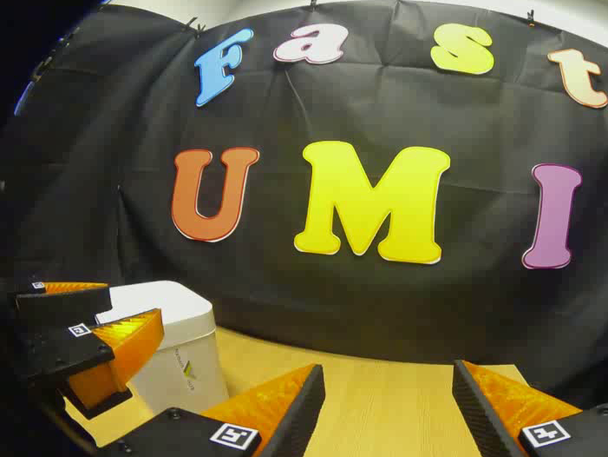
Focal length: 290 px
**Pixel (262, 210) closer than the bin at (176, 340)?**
no

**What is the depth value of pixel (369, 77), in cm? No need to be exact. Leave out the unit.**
68

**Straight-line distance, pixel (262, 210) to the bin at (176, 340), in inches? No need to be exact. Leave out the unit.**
19

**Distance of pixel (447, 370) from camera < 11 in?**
no

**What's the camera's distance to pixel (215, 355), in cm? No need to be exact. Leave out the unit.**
44

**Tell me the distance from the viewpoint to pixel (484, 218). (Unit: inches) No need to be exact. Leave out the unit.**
22

